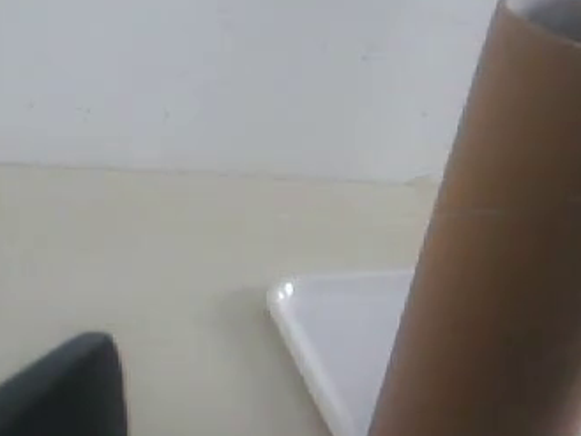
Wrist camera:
Panning which way, right or left, would be sensible if you want the cardboard tube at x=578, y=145 centred in the shot?
A) left
B) right
Answer: B
If you guide a person facing the camera toward the cardboard tube by clock directions, with 12 straight ahead, is it closer to 3 o'clock or 9 o'clock?
A) 9 o'clock
B) 3 o'clock
Answer: A
